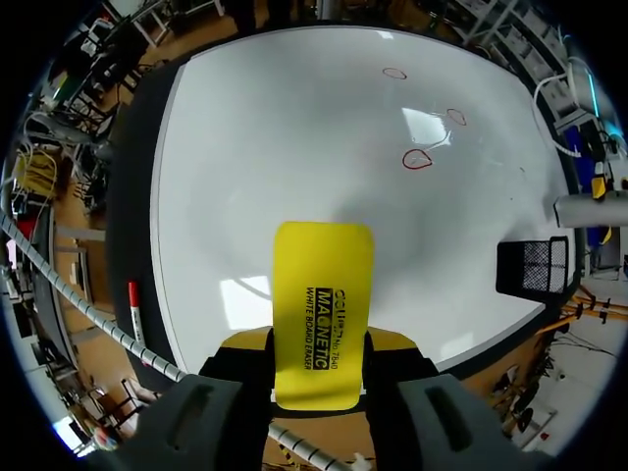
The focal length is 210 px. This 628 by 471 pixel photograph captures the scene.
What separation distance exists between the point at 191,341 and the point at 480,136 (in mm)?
501

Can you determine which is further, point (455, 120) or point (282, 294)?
point (455, 120)

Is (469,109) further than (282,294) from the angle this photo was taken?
Yes

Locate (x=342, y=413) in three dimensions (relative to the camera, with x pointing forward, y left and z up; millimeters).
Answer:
(208, -32, -237)

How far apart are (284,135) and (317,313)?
0.665ft

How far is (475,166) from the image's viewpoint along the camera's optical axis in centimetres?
21.2

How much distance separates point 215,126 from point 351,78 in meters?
0.196

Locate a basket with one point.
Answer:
(530, 268)

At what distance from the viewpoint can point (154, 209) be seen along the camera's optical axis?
0.697 ft

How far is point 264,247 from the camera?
0.688ft

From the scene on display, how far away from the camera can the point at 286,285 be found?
3.50 inches

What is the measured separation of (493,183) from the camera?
0.692 ft

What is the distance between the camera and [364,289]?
0.090 metres

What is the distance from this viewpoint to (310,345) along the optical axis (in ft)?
0.282

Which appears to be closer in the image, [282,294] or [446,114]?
[282,294]

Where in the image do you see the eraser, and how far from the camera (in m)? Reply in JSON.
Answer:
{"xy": [323, 305], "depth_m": 0.089}

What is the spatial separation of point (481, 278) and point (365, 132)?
235mm

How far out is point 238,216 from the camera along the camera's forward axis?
21.1 cm

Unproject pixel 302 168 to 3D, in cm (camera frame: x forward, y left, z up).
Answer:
(21.3, 1.8, 7.7)
